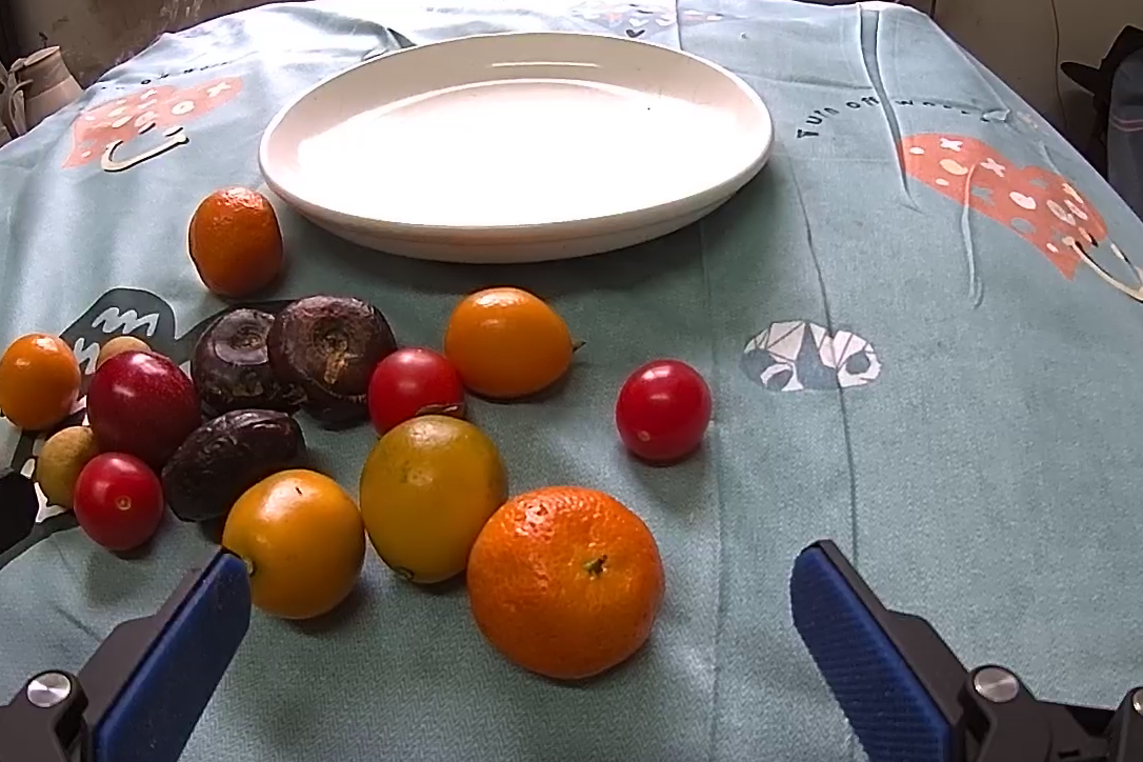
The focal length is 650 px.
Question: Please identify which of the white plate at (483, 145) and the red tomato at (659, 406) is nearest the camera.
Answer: the red tomato

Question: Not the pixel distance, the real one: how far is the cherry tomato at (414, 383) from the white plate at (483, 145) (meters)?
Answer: 0.191 m

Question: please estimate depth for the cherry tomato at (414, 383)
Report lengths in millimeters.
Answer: 186 mm

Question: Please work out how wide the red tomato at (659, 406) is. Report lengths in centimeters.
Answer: 2.7 cm

